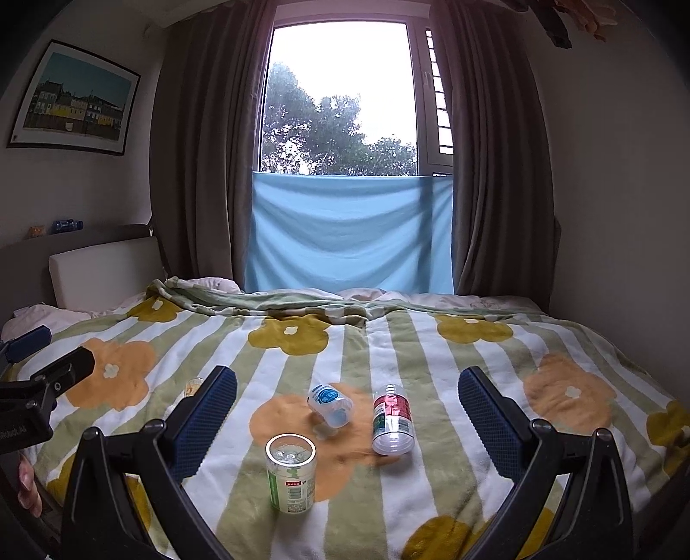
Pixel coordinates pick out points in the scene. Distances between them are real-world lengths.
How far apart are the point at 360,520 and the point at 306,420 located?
0.233 metres

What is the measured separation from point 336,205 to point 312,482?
1230 millimetres

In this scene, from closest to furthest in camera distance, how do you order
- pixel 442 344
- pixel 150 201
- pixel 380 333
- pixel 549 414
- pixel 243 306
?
pixel 549 414, pixel 442 344, pixel 380 333, pixel 243 306, pixel 150 201

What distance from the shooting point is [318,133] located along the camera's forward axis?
122.9 cm

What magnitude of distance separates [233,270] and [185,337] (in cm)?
61.7

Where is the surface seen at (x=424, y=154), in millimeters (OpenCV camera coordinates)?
(420, -738, 1220)

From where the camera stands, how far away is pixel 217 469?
0.988 feet

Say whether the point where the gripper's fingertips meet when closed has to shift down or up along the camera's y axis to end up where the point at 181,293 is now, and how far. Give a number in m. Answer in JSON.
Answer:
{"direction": "up", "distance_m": 0.039}

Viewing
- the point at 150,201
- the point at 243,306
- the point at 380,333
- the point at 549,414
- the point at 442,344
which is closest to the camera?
the point at 549,414

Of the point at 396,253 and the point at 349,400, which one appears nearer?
the point at 349,400

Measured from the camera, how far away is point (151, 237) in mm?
1057

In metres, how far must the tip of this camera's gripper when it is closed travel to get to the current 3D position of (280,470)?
0.208

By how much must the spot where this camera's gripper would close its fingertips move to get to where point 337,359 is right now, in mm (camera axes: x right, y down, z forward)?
(-22, 131, 535)

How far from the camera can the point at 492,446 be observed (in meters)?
0.072

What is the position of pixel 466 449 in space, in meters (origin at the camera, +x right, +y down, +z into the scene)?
(0.199, 0.255, 0.345)

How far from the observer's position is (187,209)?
1.092m

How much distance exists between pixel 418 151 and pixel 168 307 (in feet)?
4.490

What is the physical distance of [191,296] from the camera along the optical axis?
0.896 meters

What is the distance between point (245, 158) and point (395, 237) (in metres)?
0.847

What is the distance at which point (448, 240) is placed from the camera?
1.298 meters

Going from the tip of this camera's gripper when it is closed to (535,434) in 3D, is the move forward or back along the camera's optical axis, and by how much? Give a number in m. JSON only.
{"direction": "back", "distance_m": 0.071}

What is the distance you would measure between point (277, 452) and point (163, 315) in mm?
756

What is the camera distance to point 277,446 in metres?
0.273

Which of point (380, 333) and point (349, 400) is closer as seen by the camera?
point (349, 400)

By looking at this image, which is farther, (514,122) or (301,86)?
(301,86)

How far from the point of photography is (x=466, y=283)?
118.9cm

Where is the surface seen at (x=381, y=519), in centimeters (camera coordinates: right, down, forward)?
(4.6, 28.4, 24.2)
